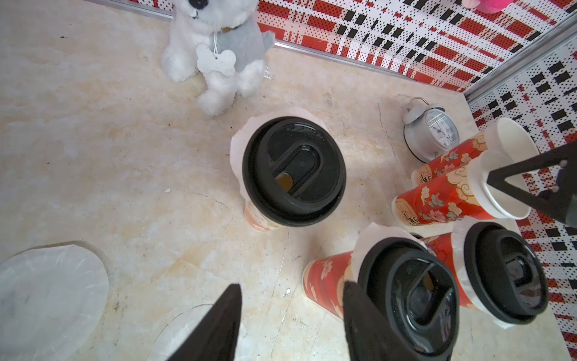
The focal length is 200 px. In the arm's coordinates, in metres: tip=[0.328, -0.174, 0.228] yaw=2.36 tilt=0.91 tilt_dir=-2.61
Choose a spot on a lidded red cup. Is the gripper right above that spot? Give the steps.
Lidded red cup: pixel (325, 282)
Spot straight below the gripper: (243, 278)
Offset right in the image ≈ 0.080 m
Offset up in the image ≈ -0.001 m
Image right, in the arm's axes = (cos(yaw), sin(yaw)) = (cos(2.36), sin(2.36)) = (-0.710, 0.704)
Image up, in the arm's axes = (-sin(yaw), cos(yaw)) = (-0.704, -0.710)
Move = offset right · image right + offset up · image up = 0.080 · (-0.710, 0.704) + (-0.001) · (-0.704, -0.710) = (-0.056, 0.057) m
New position = tip + move = (0.328, -0.174) + (-0.056, 0.057) = (0.272, -0.117) m
Length of the move = √((-0.056)² + 0.057²) = 0.080 m
Lined up (within 0.02 m)? 0.080 ≥ 0.02, so no
